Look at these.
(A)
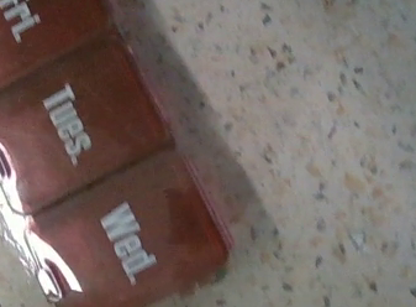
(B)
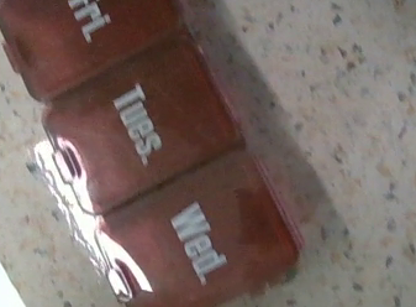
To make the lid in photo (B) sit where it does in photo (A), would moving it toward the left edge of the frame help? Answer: yes
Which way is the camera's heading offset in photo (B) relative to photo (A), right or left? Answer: left
